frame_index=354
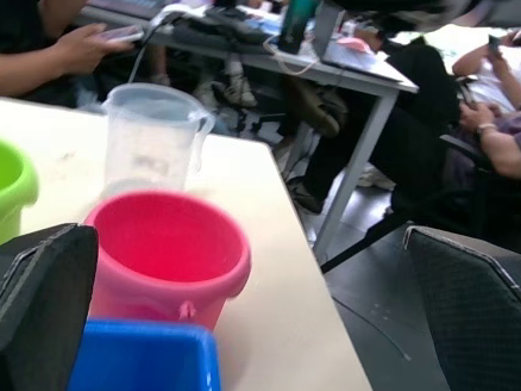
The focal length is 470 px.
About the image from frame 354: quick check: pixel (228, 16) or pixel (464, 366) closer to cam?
pixel (464, 366)
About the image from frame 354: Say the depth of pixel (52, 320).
6.8 cm
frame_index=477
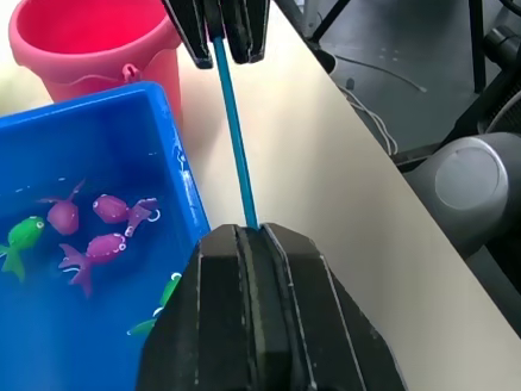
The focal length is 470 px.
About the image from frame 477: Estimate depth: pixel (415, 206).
30.6 cm
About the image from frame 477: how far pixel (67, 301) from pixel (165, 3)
19.1 cm
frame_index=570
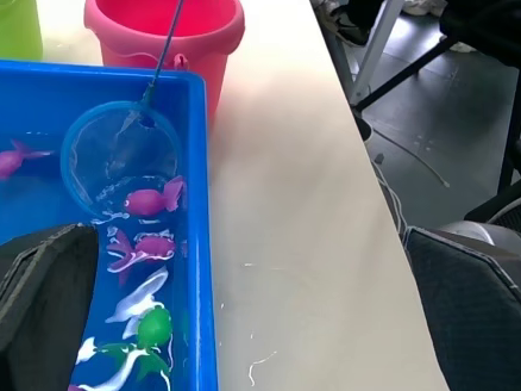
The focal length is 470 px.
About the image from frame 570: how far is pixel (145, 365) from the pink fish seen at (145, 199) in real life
9.8 cm
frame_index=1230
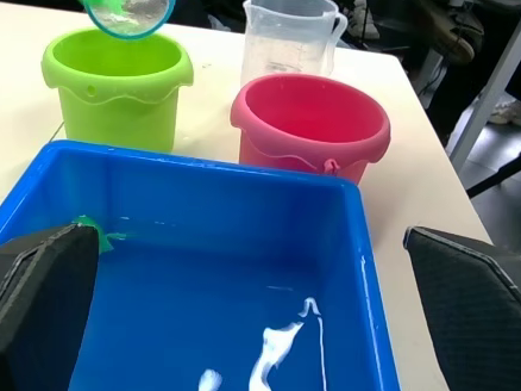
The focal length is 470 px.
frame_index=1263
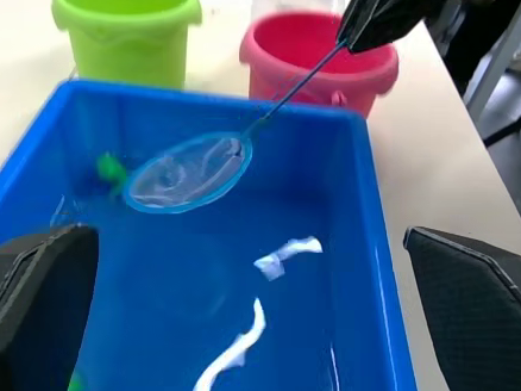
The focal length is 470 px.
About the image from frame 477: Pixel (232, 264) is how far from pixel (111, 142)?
21.9 cm
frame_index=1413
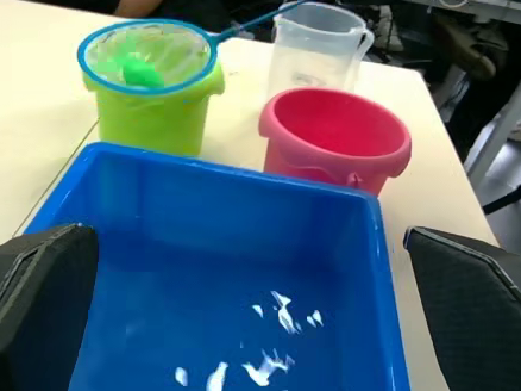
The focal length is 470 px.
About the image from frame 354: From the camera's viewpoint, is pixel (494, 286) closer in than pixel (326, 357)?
yes
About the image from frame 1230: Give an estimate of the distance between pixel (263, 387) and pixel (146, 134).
19.7 cm
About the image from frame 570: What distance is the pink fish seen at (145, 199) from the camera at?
27.5 cm
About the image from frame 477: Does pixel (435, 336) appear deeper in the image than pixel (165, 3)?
yes
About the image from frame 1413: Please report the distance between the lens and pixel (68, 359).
7.8 cm
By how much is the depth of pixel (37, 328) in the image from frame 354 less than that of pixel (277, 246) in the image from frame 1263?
23.1 cm
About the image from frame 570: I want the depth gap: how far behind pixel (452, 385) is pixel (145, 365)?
13.9 cm
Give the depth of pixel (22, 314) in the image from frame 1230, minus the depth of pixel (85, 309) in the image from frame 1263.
-3.0 cm
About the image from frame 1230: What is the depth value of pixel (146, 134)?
34.2 cm
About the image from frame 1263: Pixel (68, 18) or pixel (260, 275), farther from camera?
pixel (68, 18)
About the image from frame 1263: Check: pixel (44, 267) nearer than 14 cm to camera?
yes
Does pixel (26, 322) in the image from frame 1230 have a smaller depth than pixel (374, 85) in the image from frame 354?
yes
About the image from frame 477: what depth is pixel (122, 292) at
24.6 cm
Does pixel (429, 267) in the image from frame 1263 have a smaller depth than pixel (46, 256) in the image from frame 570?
no
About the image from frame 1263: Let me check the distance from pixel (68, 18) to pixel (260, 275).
25.5 cm
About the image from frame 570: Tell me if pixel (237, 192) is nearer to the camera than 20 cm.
no
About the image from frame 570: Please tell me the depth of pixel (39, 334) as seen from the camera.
6.4 cm
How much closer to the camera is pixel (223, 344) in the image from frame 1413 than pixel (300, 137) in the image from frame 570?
12.5 cm
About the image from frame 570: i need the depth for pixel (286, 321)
26.7 cm
